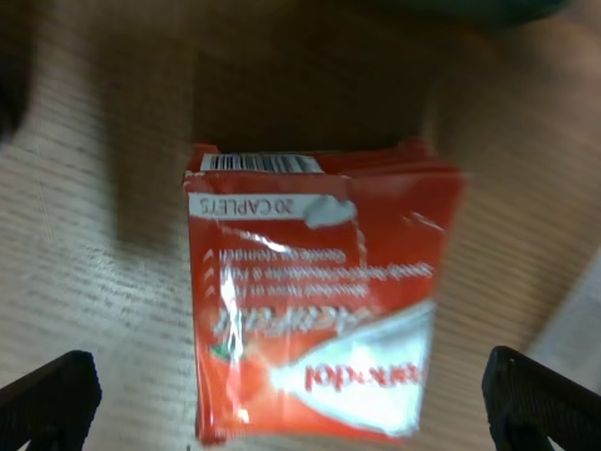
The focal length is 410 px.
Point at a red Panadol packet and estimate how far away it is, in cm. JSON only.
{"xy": [318, 227], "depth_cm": 9.8}
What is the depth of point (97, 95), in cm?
11.6
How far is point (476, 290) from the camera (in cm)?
15.5
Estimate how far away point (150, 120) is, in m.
0.12
